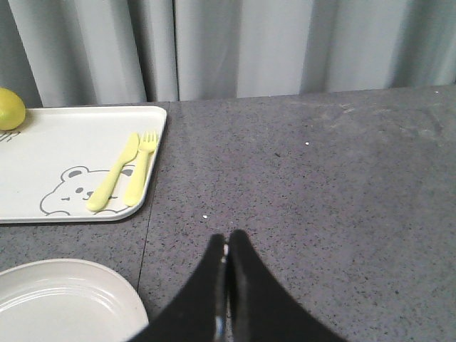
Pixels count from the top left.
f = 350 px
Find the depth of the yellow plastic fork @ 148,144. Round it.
Around 51 centimeters.

